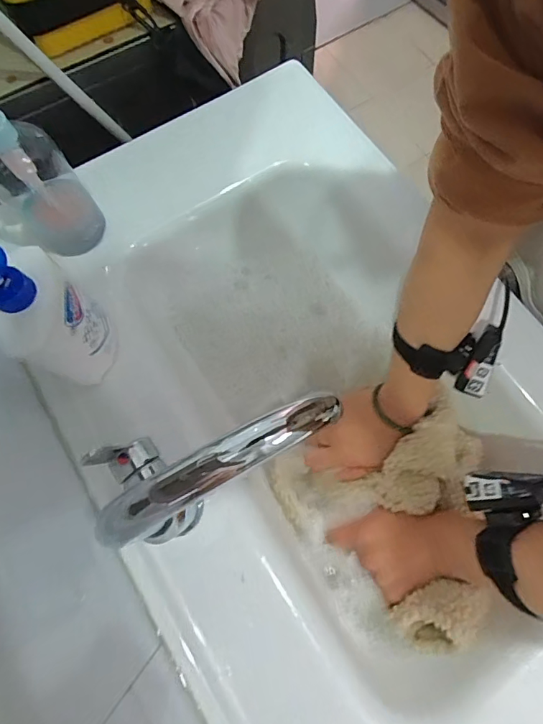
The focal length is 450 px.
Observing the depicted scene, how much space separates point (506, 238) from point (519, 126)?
13.2 centimetres

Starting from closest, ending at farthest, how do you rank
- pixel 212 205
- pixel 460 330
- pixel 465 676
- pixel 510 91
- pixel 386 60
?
pixel 510 91, pixel 460 330, pixel 465 676, pixel 212 205, pixel 386 60

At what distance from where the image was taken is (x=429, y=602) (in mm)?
448

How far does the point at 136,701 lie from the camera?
1.129 ft

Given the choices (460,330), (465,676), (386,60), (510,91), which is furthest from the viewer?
(386,60)

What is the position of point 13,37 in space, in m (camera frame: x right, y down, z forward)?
(-0.266, -0.335, 0.439)

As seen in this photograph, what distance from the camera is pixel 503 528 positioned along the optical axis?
0.394 meters

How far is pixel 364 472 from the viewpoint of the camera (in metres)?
0.507

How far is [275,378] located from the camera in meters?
0.568

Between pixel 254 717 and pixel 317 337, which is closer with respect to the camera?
pixel 254 717

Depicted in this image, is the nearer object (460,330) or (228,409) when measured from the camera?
(460,330)

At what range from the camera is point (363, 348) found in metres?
0.566

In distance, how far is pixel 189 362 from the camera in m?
0.555

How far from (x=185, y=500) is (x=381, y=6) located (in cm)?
199.1

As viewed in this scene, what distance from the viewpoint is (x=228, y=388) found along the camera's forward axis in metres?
0.559

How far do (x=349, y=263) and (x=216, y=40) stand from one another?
1.097ft

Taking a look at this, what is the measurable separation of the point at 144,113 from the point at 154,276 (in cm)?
23.8

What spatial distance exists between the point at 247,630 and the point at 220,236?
0.413 m

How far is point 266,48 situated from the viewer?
0.622 m

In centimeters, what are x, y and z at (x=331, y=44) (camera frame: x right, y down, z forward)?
(21.9, -116.6, 148.6)

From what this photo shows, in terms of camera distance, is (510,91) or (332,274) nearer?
(510,91)

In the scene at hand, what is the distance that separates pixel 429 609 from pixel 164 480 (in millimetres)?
326

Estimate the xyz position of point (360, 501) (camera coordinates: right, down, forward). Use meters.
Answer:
(0.095, 0.141, 0.496)
